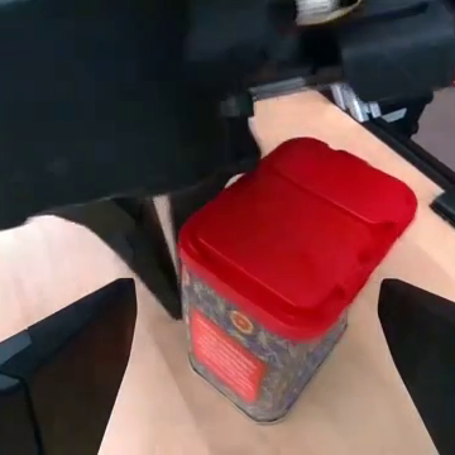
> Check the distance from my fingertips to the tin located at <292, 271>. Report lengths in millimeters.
17
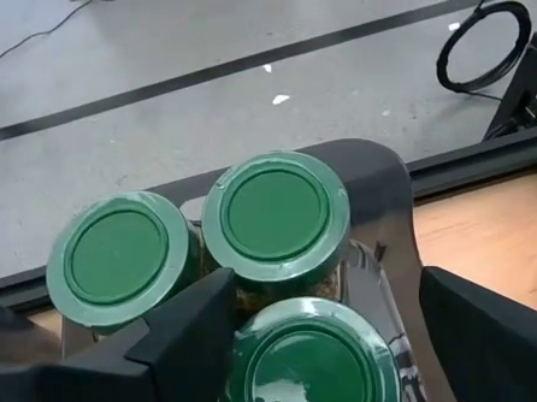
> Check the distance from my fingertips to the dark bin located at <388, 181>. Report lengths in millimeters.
61
